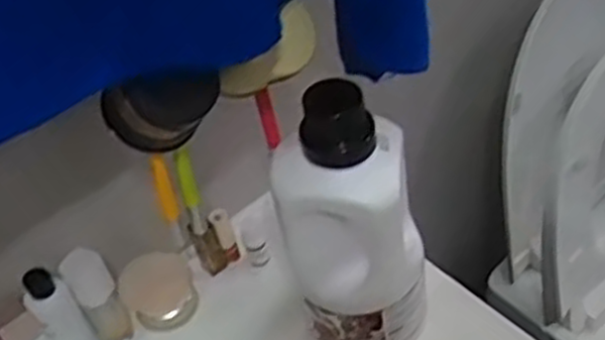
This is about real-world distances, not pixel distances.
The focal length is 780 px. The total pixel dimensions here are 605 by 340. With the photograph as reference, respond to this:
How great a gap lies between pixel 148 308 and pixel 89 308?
6.1cm

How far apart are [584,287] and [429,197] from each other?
302 millimetres

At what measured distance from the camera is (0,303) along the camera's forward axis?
0.71 meters

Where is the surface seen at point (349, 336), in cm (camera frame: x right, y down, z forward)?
(4.3, 15.3, 71.7)

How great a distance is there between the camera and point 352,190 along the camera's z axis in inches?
23.74

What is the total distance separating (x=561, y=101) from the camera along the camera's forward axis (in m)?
1.08

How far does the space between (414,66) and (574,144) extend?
661 mm

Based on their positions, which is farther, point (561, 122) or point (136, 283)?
point (561, 122)

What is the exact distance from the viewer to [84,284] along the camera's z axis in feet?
2.48

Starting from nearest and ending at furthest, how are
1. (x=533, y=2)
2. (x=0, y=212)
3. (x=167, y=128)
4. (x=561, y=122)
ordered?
(x=167, y=128)
(x=0, y=212)
(x=533, y=2)
(x=561, y=122)

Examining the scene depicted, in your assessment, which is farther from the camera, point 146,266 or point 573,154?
point 573,154

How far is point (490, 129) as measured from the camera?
1.18 metres

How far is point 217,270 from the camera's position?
0.86 metres

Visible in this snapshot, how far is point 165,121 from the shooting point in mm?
559

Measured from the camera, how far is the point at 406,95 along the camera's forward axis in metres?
1.28

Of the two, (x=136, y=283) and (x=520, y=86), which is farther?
(x=520, y=86)

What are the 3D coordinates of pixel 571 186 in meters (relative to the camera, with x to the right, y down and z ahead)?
(0.412, 0.025, 1.170)

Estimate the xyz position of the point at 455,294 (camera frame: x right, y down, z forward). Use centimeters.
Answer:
(15.3, 12.5, 77.3)

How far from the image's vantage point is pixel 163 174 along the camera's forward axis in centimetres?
66.7

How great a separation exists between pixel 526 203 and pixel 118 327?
0.65 meters

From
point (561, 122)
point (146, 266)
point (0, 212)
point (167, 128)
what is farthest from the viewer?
point (561, 122)

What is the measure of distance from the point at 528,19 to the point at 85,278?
63.3 cm

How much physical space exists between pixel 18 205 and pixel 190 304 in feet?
0.67
